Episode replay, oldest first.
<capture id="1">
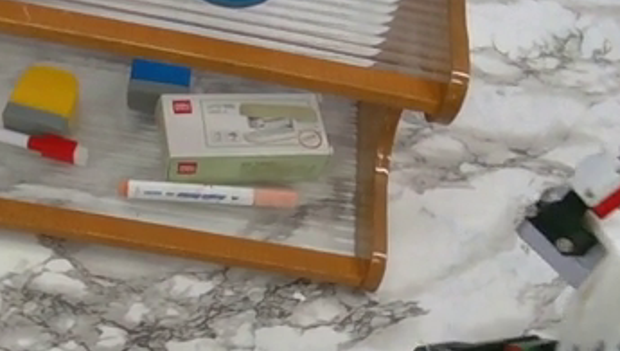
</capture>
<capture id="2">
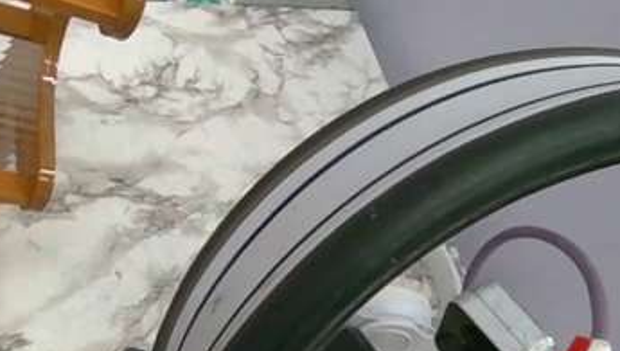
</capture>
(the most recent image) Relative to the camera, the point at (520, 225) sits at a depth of 95.1 centimeters.
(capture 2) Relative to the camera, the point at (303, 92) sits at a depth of 92.1 centimeters.
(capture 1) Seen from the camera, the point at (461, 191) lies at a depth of 62.2 centimeters.
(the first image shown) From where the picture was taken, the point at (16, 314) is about 47.6 centimeters away.
